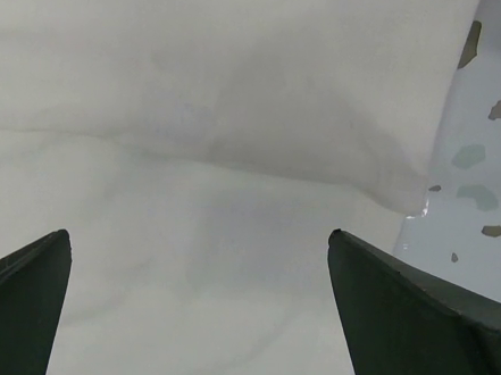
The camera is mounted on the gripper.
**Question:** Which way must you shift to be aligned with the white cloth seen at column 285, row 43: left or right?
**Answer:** right

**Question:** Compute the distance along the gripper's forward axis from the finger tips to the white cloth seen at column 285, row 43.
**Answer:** about 0.092 meters

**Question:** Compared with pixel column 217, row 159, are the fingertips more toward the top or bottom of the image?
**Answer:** bottom

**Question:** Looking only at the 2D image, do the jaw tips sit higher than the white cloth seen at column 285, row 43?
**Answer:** no

